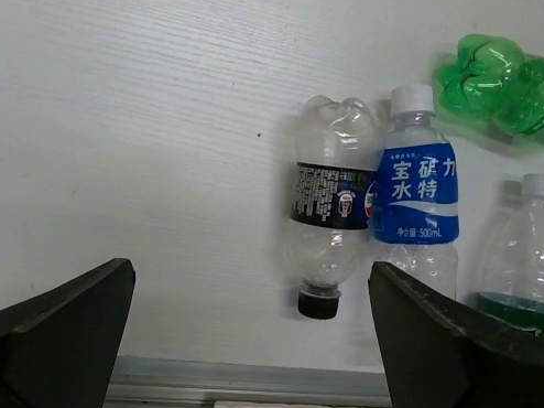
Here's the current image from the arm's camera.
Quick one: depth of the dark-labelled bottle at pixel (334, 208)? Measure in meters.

0.28 m, roughly.

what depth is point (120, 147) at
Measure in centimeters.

30 cm.

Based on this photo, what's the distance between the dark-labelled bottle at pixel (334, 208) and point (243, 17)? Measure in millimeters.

About 151 mm, straight-line.

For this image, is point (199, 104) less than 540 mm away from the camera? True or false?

true

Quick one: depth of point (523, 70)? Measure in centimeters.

Approximately 32 cm.

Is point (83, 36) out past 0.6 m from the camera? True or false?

false

